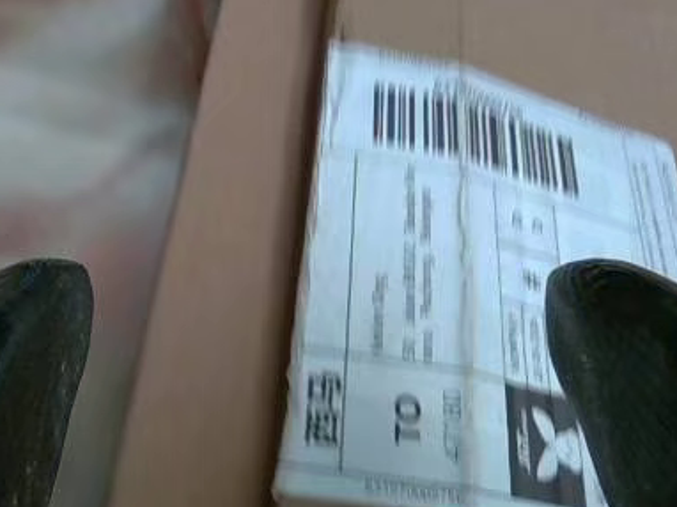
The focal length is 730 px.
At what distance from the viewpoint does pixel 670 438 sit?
7.6cm

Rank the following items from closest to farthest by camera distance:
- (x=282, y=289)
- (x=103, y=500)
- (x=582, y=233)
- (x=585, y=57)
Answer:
(x=103, y=500), (x=282, y=289), (x=582, y=233), (x=585, y=57)

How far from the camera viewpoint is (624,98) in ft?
0.60

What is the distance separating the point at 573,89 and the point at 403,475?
0.353ft

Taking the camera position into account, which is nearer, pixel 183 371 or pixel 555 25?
pixel 183 371

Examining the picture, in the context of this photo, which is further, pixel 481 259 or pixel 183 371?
pixel 481 259

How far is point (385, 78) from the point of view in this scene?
164 mm

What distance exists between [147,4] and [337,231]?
76mm

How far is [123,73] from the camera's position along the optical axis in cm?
15.4

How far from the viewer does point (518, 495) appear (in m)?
0.12

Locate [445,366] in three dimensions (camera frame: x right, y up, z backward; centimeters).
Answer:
(1.9, -2.0, -13.1)

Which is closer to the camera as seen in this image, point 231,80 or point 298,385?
point 298,385

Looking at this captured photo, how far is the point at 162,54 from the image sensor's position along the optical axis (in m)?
0.16

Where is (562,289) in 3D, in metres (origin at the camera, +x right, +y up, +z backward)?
(0.030, -0.005, -0.100)

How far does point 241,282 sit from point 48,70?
6.5cm

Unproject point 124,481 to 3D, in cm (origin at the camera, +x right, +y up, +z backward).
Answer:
(-3.4, -3.7, -11.3)

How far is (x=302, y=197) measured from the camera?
0.15 metres

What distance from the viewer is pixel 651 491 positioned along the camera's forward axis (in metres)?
0.08

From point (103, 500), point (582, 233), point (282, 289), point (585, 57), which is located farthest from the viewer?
point (585, 57)

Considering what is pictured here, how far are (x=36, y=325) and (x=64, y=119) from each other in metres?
0.08

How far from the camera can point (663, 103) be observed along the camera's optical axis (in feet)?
0.61

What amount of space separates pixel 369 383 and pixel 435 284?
25mm
